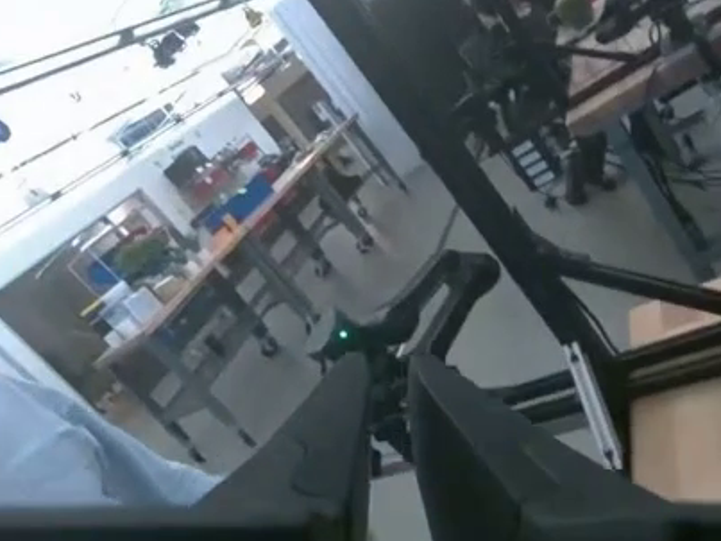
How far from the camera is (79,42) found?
3.130m

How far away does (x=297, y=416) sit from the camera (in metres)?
0.079

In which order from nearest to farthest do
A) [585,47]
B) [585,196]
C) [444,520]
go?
[444,520]
[585,47]
[585,196]

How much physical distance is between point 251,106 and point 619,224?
3.114 metres

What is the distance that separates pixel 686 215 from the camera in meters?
1.999

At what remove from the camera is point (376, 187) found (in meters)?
5.131

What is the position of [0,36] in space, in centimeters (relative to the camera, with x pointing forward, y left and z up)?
(280.0, 176.8, 114.7)

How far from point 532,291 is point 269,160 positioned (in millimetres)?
4284

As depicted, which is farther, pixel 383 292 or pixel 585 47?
pixel 383 292

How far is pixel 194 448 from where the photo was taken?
12.845ft

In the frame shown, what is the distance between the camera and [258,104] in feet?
15.754

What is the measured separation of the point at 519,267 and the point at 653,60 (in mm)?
1359

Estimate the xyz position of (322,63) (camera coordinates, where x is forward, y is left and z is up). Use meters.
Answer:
(4.866, 0.316, 1.699)

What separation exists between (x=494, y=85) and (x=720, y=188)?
34.56 inches

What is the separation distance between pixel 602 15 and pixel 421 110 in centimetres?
164.5

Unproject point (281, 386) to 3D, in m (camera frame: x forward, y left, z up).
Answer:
(3.990, 0.546, -0.795)

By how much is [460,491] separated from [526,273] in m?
0.643

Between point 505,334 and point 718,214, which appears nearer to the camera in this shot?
point 718,214

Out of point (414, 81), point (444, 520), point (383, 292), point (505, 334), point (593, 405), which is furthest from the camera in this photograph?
point (383, 292)

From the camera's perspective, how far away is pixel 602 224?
287.1 centimetres

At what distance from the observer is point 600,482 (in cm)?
6.5

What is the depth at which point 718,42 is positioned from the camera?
5.129ft
